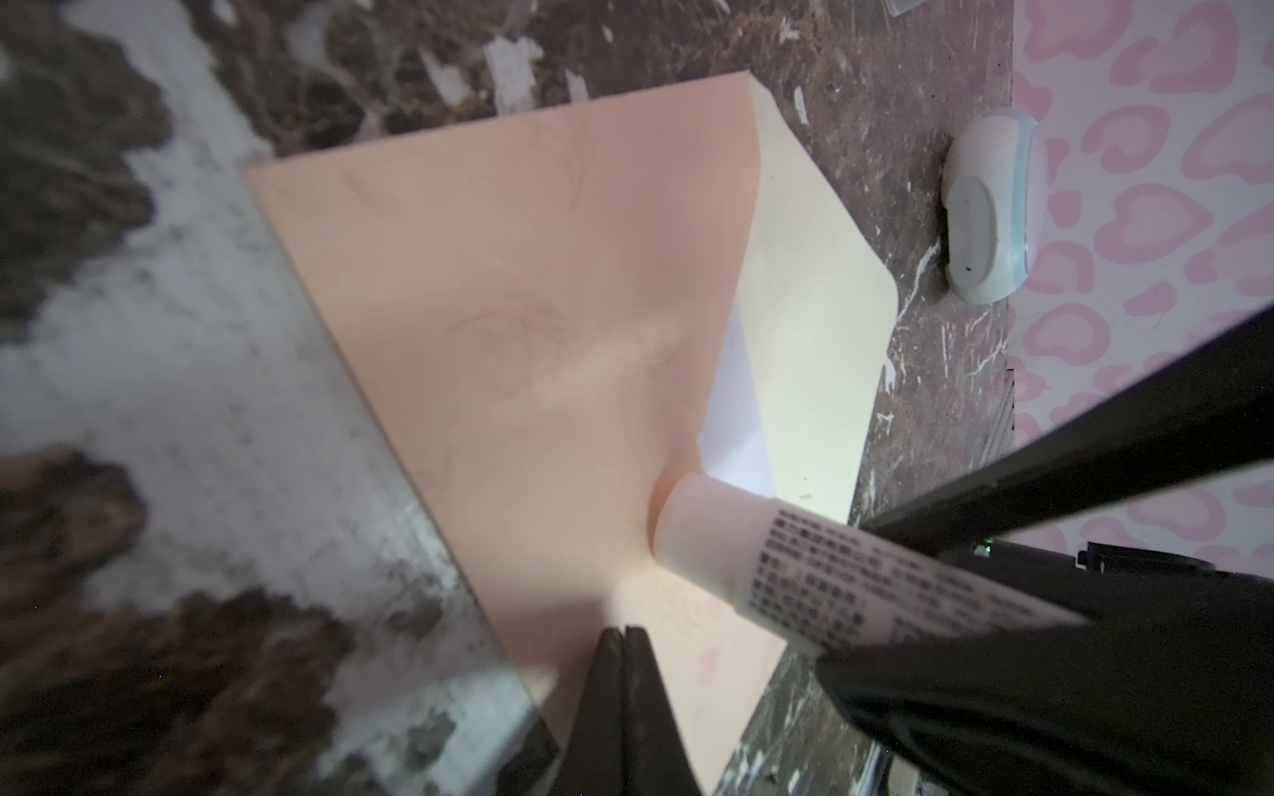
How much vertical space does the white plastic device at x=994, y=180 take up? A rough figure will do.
4 centimeters

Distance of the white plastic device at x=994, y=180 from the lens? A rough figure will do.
24 centimeters

